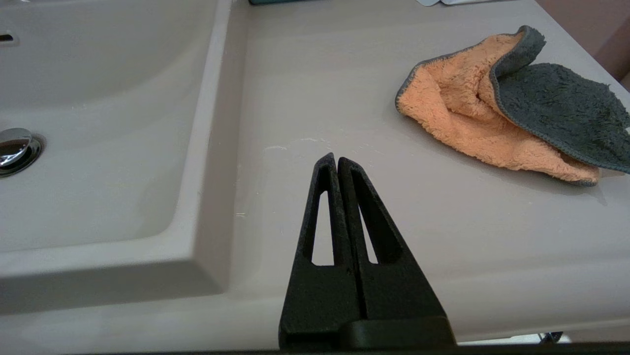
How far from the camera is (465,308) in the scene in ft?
0.653

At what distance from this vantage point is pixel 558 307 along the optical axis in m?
0.199

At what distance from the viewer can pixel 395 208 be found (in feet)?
0.780

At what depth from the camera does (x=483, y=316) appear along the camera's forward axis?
19.9cm
